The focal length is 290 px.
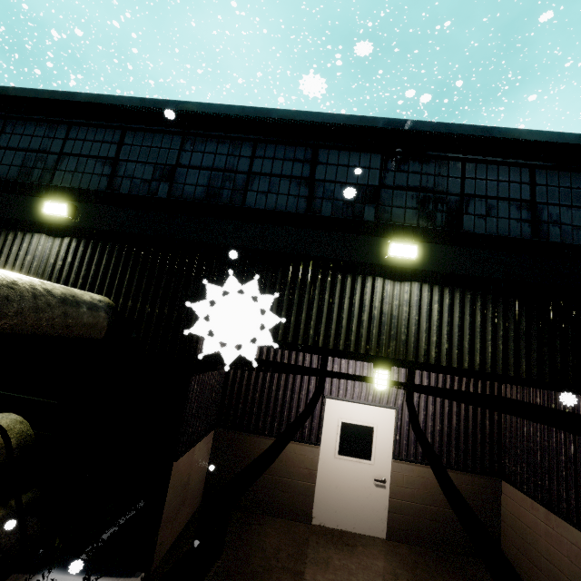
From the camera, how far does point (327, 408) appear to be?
6355 millimetres

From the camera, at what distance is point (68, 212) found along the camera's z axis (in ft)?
17.2

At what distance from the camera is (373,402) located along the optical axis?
630 cm

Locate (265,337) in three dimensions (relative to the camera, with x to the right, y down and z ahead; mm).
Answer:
(-53, 99, 613)

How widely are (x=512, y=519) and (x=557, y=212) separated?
5679mm

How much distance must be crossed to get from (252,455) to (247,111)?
694 centimetres

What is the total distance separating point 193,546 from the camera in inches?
189

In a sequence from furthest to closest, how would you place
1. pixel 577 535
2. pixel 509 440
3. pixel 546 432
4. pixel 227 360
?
pixel 509 440 > pixel 546 432 > pixel 577 535 > pixel 227 360

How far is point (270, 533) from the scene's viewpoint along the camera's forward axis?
5.45 metres

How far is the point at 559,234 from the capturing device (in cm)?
494

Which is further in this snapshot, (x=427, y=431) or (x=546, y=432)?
(x=427, y=431)

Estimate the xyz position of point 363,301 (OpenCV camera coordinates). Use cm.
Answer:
(120, 19, 475)

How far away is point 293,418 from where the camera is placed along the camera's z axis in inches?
249

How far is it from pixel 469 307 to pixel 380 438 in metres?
3.40

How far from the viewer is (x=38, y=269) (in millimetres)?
5199

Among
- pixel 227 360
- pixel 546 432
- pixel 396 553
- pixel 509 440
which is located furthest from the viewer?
pixel 509 440

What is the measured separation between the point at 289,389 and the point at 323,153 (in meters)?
4.93

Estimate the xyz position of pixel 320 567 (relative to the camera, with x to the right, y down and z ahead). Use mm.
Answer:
(484, 4546, 4762)

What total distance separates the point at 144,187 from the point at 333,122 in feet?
12.3

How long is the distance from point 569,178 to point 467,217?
1951 millimetres

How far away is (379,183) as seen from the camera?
5.32 meters

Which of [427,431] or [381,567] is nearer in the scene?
[381,567]

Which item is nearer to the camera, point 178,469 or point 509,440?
point 178,469
